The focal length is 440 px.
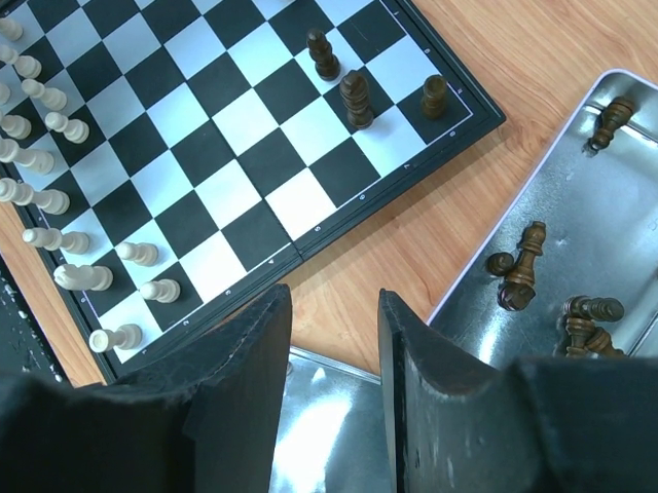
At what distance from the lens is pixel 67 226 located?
1.063 feet

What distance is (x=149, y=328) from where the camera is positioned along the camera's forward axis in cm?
30.3

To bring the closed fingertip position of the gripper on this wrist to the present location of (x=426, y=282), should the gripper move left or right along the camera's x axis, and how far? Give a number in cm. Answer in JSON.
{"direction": "right", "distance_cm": 6.3}

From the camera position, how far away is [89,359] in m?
0.332

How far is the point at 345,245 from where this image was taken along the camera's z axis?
30.4 cm

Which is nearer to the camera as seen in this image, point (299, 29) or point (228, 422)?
point (228, 422)

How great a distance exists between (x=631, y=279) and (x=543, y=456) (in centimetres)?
29.6

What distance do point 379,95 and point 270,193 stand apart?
98mm

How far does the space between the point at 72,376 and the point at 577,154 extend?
389mm

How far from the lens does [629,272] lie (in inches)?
10.56

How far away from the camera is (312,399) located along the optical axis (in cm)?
29.6

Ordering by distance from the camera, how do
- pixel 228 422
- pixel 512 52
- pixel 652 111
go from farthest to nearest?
pixel 512 52 → pixel 652 111 → pixel 228 422

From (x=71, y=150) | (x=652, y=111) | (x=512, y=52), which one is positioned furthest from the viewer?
(x=71, y=150)

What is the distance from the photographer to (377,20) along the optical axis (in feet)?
0.975

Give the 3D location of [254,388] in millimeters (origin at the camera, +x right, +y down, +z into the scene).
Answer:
(-16, 30, 93)

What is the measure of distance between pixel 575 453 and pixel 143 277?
1.027ft

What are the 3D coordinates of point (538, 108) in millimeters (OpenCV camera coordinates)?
(142, -94, 290)

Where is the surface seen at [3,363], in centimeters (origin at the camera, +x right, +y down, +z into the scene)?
(-24.7, 8.9, 34.6)

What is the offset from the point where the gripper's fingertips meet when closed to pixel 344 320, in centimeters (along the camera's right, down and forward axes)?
(1.0, 3.3, 15.0)

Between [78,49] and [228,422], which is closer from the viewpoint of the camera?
[228,422]

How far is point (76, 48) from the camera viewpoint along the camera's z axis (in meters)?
0.340

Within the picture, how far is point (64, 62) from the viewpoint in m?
0.341

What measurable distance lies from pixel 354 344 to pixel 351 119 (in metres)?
0.148

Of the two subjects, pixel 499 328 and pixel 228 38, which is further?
pixel 228 38

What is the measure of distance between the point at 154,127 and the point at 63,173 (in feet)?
0.254

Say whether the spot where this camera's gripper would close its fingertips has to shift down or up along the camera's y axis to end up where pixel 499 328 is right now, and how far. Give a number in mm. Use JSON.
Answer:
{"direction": "down", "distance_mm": 36}

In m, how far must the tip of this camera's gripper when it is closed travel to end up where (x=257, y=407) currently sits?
0.058
